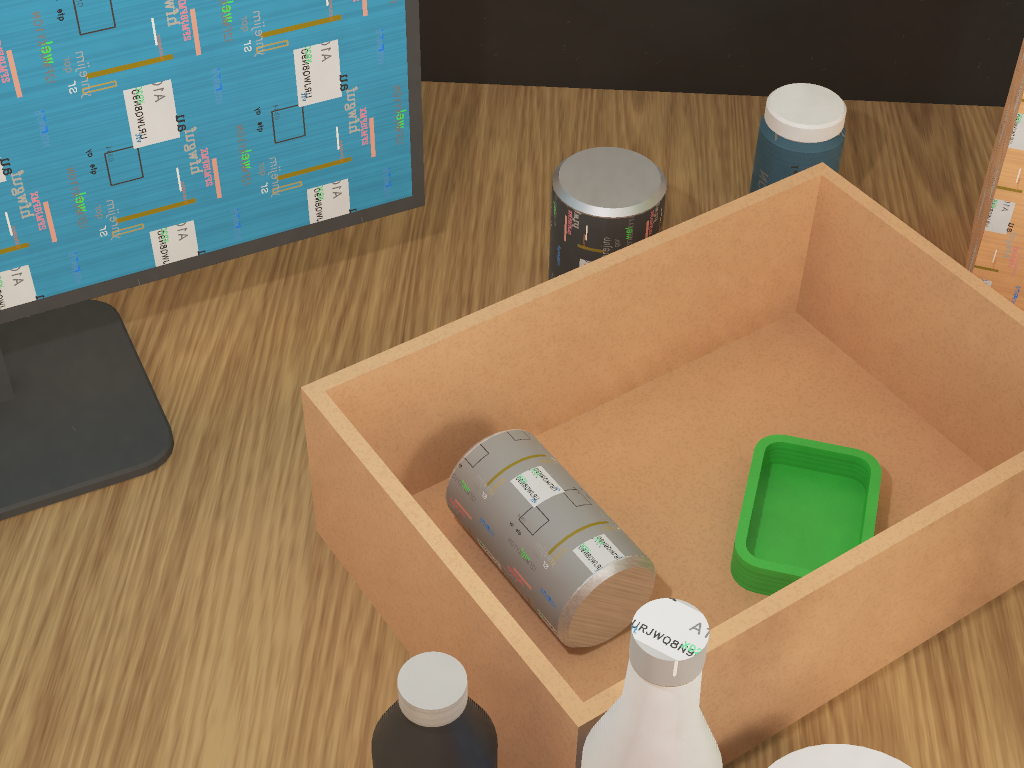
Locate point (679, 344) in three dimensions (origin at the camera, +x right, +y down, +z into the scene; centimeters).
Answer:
(10.9, -2.6, 102.7)

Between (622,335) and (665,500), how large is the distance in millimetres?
107

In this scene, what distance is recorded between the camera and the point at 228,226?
977mm

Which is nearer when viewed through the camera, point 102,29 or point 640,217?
point 102,29

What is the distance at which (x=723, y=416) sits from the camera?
1.011 m

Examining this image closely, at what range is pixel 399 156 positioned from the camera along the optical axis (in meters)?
1.001

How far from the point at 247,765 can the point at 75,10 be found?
16.17 inches

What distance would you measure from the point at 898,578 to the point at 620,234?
30.2 centimetres

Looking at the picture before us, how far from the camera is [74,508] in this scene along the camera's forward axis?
0.951m

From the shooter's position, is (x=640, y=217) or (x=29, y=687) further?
(x=640, y=217)

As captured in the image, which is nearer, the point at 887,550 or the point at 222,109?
the point at 887,550

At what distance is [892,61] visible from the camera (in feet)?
4.097

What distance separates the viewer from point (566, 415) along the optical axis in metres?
1.001

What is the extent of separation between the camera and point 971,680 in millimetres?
870

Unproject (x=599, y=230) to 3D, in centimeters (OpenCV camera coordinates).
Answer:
(5.6, -9.8, 99.9)

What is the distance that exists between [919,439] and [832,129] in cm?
22.9

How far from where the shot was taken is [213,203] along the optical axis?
961 millimetres
